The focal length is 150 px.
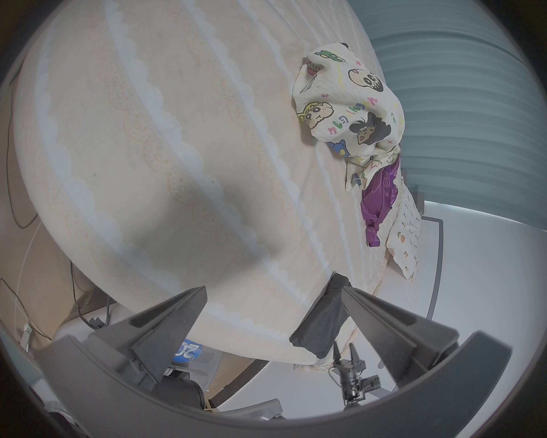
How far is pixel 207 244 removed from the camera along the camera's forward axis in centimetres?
11.8

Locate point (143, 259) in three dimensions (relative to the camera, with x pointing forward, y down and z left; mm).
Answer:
(84, 30, 95)

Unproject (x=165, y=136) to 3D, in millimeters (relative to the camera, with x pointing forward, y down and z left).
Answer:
(82, -59, 76)

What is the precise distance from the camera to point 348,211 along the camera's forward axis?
29.3 centimetres

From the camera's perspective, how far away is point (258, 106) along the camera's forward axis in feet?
0.411

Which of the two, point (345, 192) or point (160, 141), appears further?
point (345, 192)

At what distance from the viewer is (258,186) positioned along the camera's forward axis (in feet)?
0.471

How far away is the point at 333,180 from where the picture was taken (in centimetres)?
23.5

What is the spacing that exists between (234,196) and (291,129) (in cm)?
10.7

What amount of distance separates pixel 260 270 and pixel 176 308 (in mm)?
110

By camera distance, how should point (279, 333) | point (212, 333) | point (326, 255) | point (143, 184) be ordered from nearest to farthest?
point (143, 184) → point (212, 333) → point (279, 333) → point (326, 255)

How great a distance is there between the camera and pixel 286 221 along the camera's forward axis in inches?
6.98

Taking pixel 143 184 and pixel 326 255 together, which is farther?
pixel 326 255

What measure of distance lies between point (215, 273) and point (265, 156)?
12.3cm

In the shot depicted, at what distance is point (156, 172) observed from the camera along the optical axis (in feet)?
0.275

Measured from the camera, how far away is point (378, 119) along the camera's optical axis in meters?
0.127

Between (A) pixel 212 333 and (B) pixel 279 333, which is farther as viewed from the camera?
(B) pixel 279 333

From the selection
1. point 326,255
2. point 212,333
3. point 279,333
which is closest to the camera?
point 212,333

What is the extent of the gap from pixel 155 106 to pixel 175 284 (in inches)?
5.42

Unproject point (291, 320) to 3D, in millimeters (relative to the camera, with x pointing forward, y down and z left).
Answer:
(228, 178, -33)

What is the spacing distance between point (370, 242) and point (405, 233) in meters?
0.646

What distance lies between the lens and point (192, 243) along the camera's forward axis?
0.109 meters

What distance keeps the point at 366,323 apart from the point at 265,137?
169mm
